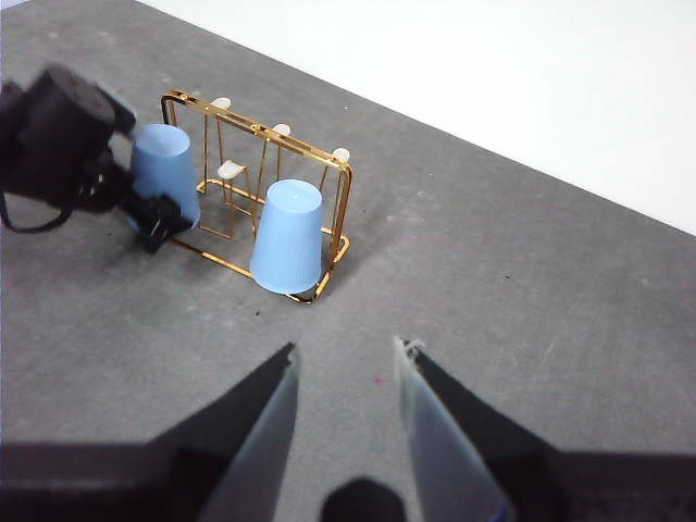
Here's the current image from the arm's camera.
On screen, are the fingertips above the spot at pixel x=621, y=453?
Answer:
yes
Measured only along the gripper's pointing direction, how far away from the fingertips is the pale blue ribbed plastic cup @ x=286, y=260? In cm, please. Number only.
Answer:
37.5
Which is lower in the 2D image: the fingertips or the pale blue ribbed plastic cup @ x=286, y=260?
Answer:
the fingertips
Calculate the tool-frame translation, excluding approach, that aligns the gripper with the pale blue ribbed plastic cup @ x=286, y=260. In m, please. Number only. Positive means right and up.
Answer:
[-0.074, -0.115]
